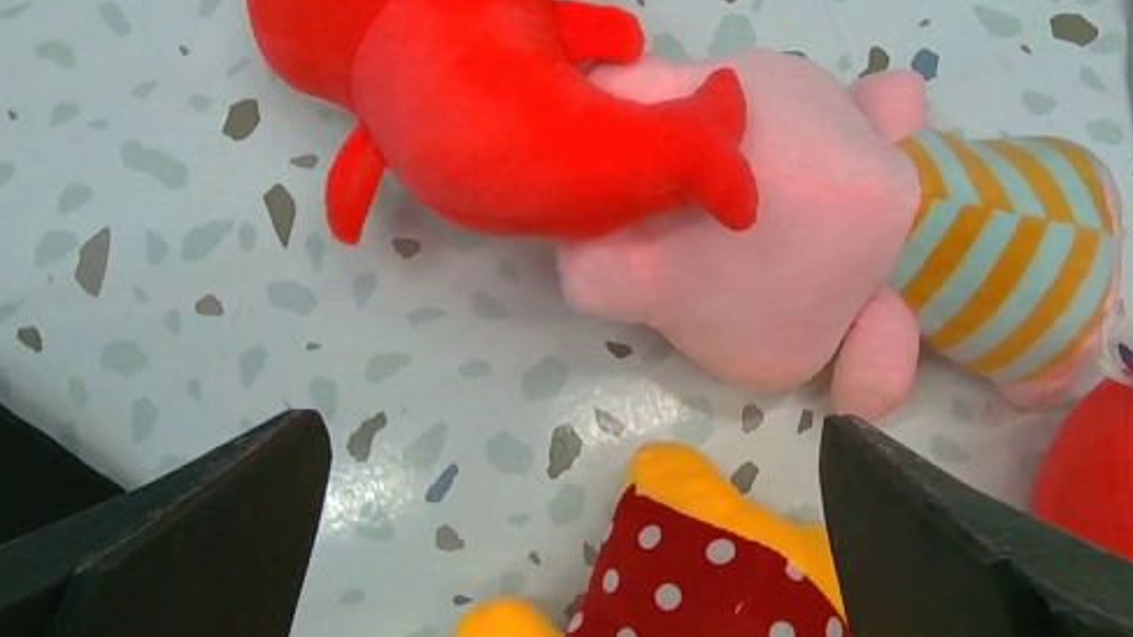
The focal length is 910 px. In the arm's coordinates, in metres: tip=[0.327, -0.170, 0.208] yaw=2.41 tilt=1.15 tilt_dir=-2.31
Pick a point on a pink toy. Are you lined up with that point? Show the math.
Pink toy: pixel (794, 245)
Where the gripper would land if lowered straight down: (589, 513)
Error right in the image: about 0.064 m
Error up in the image: about 0.075 m
Image right, in the arm's axes = (cos(yaw), sin(yaw)) = (cos(2.41), sin(2.41)) = (-0.744, 0.668)
Image up, in the arm's axes = (-sin(yaw), cos(yaw)) = (-0.668, -0.744)
Move = error right * image right + error up * image up = 0.064 * (-0.744, 0.668) + 0.075 * (-0.668, -0.744) = (-0.098, -0.013) m
Target = tip + move = (0.327, -0.170) + (-0.098, -0.013) = (0.229, -0.183) m
Length of the move = sqrt((-0.098)^2 + (-0.013)^2) = 0.099 m
Lined up (within 0.02 m)? 0.099 >= 0.02, so no
